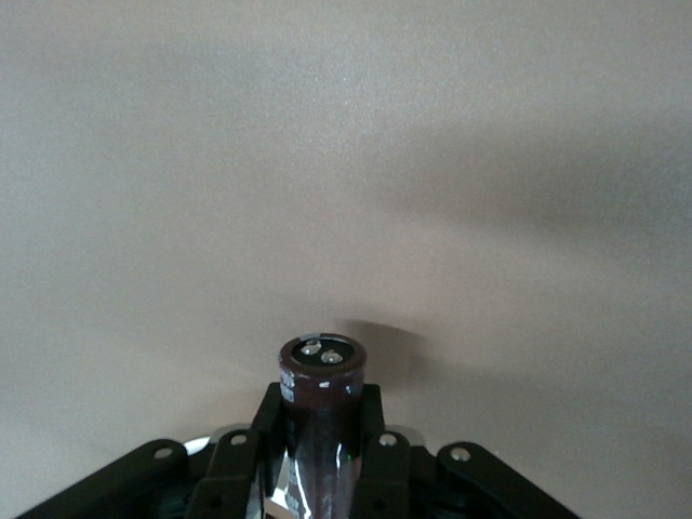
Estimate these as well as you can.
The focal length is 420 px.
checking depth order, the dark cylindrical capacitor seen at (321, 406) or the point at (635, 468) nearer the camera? the dark cylindrical capacitor seen at (321, 406)
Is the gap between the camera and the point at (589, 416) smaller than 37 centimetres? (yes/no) yes
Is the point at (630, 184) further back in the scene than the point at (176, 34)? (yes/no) no
